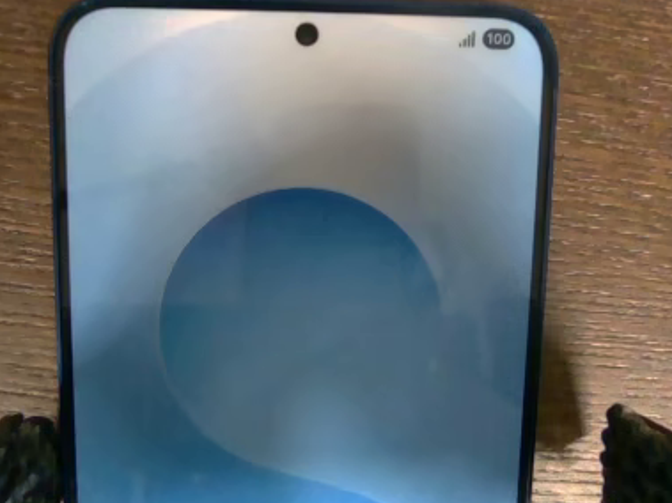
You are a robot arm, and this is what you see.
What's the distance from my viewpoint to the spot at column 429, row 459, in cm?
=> roughly 9.9 centimeters
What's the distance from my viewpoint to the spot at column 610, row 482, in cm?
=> roughly 9.5 centimeters
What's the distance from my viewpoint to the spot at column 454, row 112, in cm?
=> roughly 9.2 centimeters
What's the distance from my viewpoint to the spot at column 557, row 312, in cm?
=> roughly 11.0 centimeters
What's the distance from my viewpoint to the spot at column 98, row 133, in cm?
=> roughly 8.9 centimeters
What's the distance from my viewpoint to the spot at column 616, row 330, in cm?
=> roughly 11.0 centimeters
